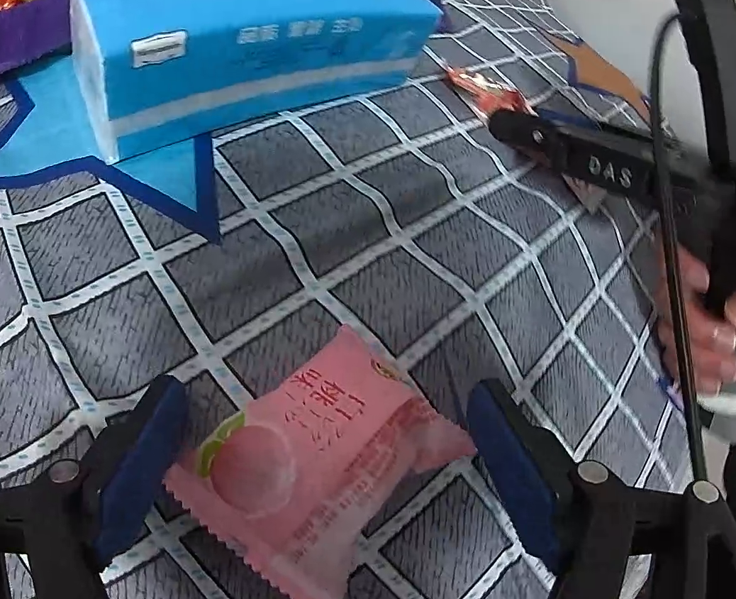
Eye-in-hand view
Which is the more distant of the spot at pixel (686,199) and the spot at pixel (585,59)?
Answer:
the spot at pixel (585,59)
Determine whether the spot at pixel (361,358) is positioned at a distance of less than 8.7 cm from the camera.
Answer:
no
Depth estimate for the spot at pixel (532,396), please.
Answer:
15.6 cm
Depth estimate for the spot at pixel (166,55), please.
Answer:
11.2 cm
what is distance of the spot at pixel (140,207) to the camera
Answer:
13.7 cm
